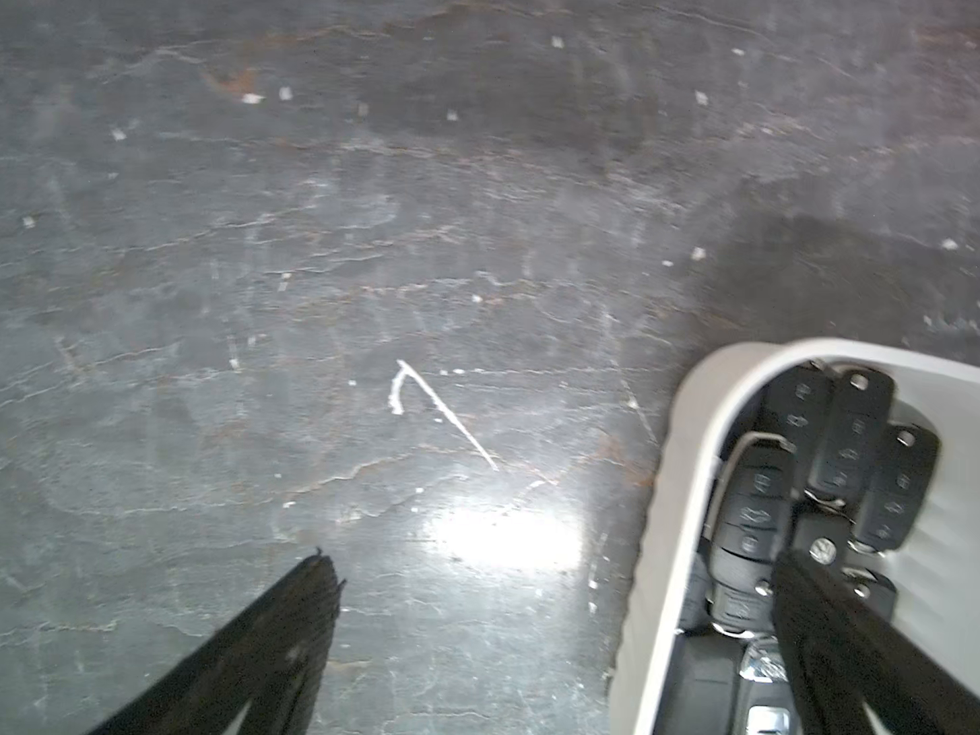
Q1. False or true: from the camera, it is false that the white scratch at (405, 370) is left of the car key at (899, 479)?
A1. false

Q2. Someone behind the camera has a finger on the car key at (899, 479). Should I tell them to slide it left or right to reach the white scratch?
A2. left

